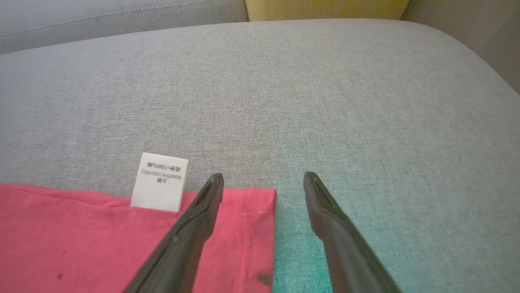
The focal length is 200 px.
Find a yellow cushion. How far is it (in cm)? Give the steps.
Position in the image: (264, 9)
Opposite edges: (247, 10), (403, 10)
Size in pixels = 403 - 247 = 156 px
Physical size ~ 30.8 cm
Distance from the camera = focal length * physical size / size in pixels = 200 * 30.8 / 156 = 39.5 cm
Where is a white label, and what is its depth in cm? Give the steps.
Position in the image: (152, 193)
Opposite edges: (155, 208), (163, 155)
Size in pixels = sqrt((163 - 155)**2 + (208 - 155)**2) = 54 px
Physical size ~ 3.2 cm
Distance from the camera = focal length * physical size / size in pixels = 200 * 3.2 / 54 = 11.9 cm
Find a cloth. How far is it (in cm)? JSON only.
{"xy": [80, 239], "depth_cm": 11.0}
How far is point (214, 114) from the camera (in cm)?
16.2
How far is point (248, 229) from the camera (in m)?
0.11
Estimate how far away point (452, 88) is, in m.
0.19
